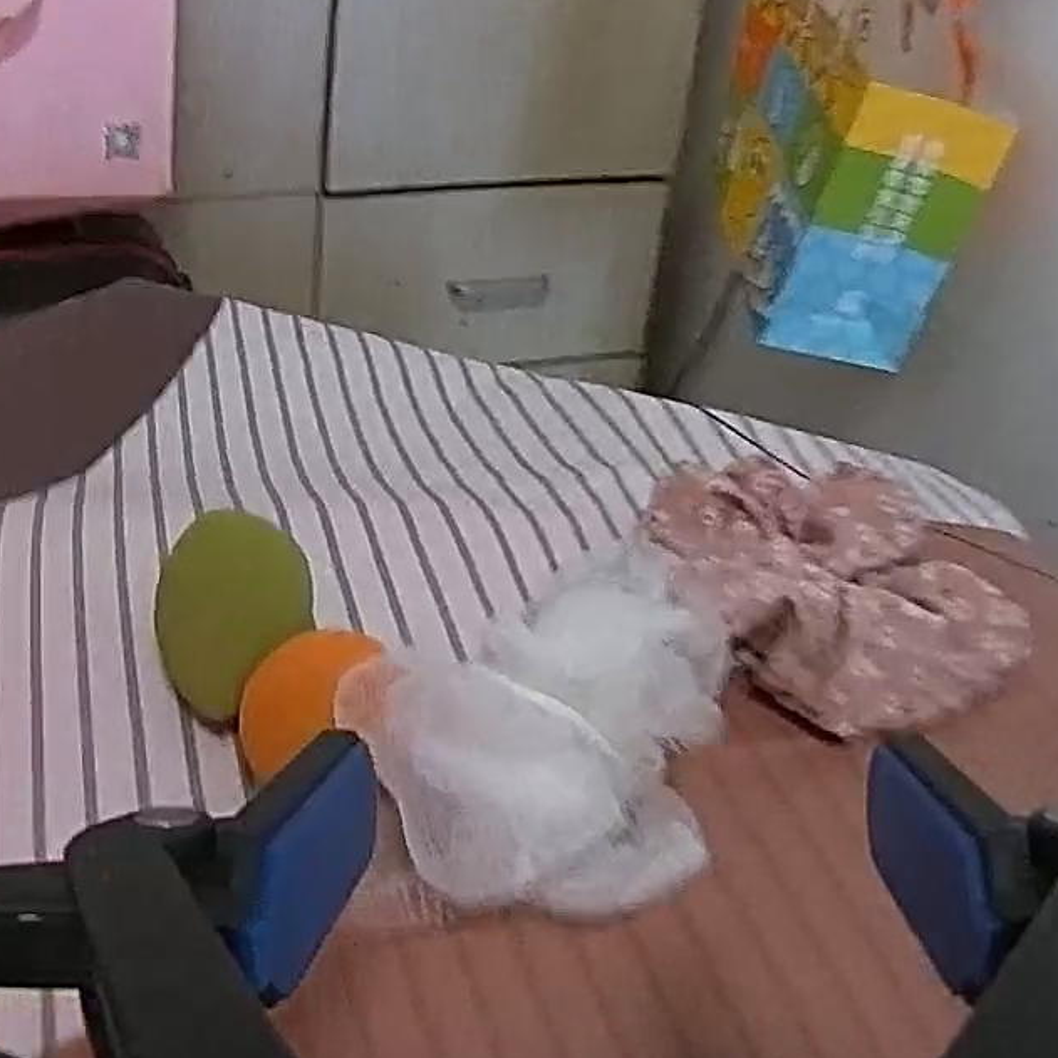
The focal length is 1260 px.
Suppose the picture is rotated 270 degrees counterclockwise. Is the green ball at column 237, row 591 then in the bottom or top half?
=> Top
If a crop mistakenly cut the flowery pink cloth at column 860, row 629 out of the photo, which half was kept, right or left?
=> Left
